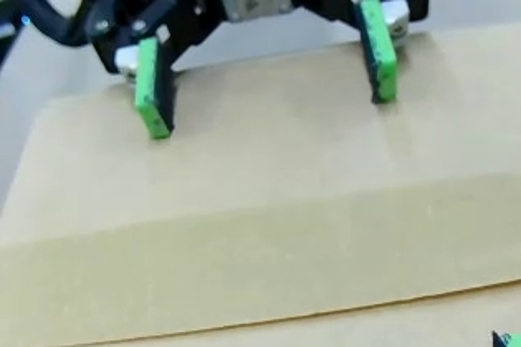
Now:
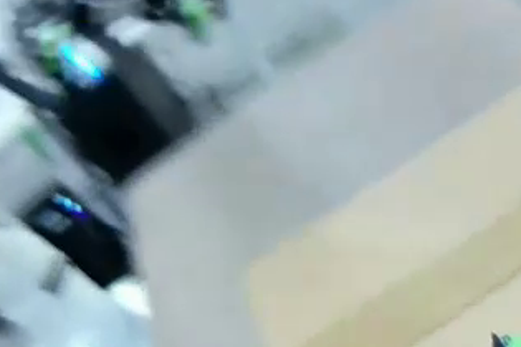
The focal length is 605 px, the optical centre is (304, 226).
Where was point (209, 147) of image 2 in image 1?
out of view
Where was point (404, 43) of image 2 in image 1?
out of view
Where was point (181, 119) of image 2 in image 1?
out of view
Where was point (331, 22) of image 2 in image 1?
out of view
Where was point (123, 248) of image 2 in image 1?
hidden
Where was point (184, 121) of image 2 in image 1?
out of view
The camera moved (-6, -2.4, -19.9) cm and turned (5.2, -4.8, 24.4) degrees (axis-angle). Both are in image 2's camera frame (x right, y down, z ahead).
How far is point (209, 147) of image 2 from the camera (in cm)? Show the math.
Match in image 1: out of view, so can't triangulate
Estimated depth ≈ 83.4 cm
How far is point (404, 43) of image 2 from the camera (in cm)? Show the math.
Match in image 1: out of view, so can't triangulate
Estimated depth ≈ 77.6 cm
